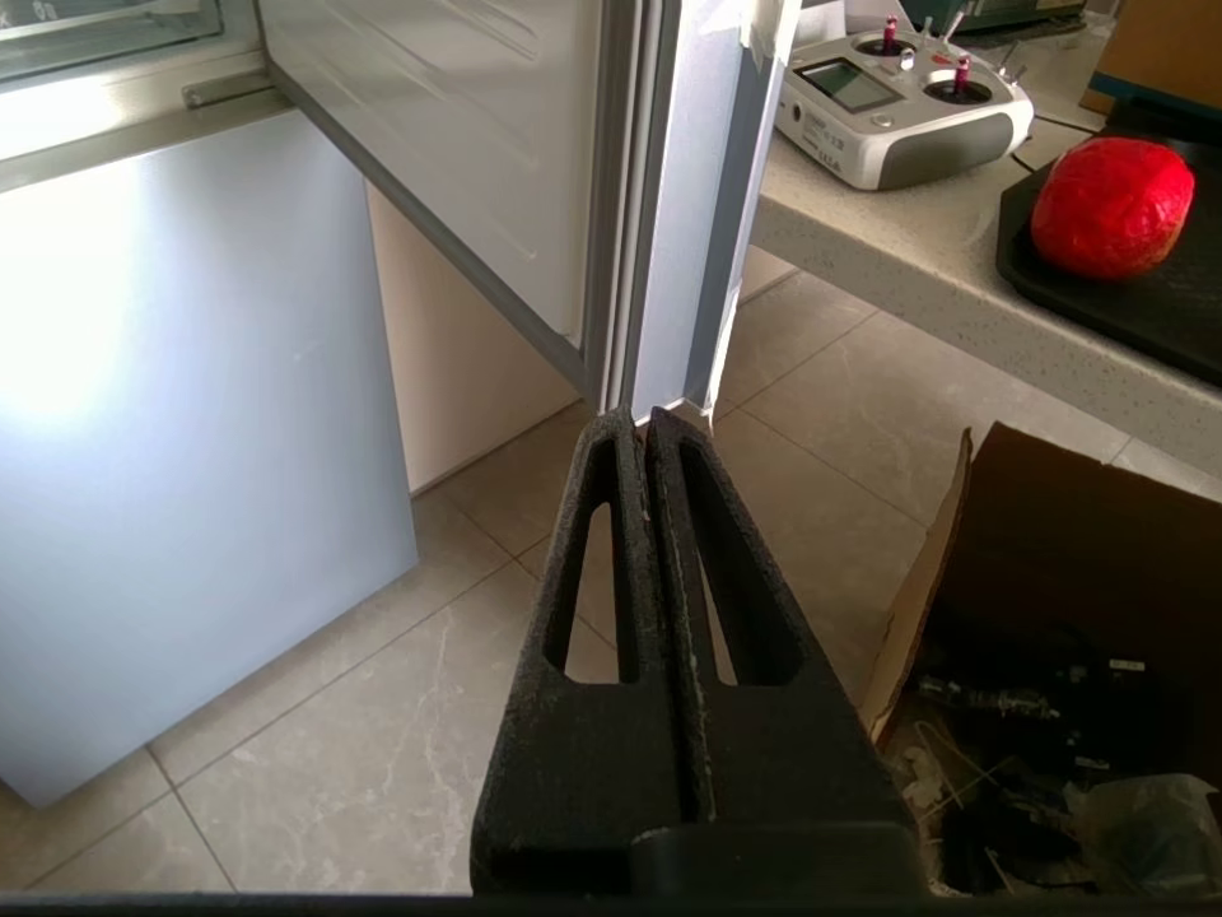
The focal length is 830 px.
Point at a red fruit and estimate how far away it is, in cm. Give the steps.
Pixel: (1114, 199)
Edges: (1045, 183), (1179, 232)
Span in the image = sqrt((1179 - 1045)^2 + (232 - 183)^2) = 143 px
Actual span ≈ 7.8 cm
Depth = focal length * actual span / span in the image = 830 * 7.8 / 143 = 45.3 cm
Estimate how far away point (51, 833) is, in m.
1.061
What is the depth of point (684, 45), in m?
0.329
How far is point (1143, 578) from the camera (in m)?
1.125
